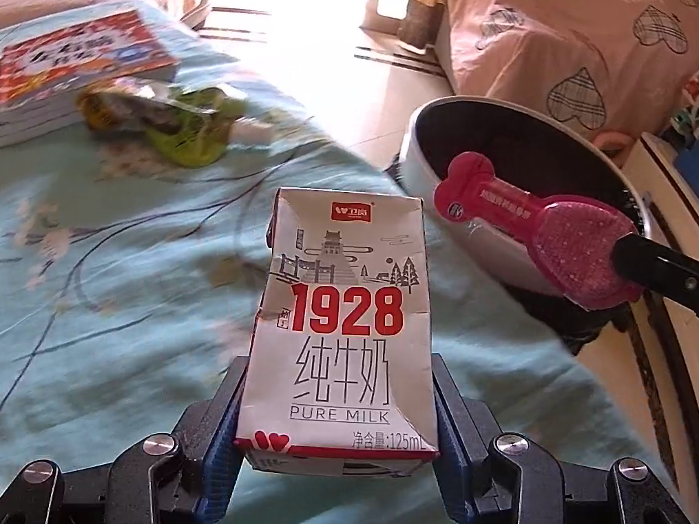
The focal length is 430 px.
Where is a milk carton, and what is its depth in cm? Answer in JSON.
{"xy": [337, 394], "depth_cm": 9.6}
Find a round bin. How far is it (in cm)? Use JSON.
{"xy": [531, 151], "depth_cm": 35.7}
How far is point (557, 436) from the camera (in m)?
0.16
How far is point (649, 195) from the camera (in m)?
0.95
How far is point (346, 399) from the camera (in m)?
0.10
